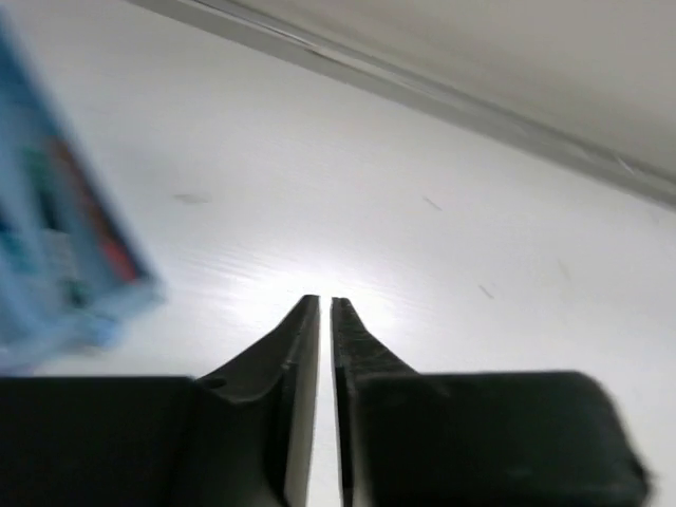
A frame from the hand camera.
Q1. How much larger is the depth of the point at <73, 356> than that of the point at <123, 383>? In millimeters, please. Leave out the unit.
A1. 213

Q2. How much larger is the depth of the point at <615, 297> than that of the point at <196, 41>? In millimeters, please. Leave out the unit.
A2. 116

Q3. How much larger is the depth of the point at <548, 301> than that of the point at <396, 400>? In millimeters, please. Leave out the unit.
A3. 366

